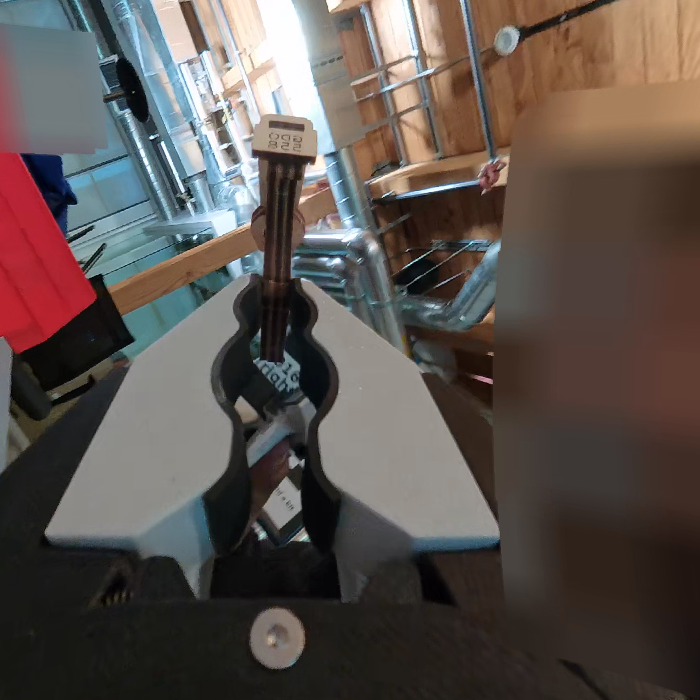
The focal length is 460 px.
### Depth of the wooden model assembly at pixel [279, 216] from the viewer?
0.124 m

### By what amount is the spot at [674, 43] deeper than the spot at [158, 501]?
2.088 m

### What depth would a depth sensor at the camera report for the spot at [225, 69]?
4.470 m

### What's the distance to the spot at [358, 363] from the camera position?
0.099 m

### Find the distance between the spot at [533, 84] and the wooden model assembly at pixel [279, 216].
3.074 m

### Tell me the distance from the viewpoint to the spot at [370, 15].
3.090 m

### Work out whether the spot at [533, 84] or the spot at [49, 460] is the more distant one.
the spot at [533, 84]

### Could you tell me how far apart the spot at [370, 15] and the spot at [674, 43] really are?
1.849 m

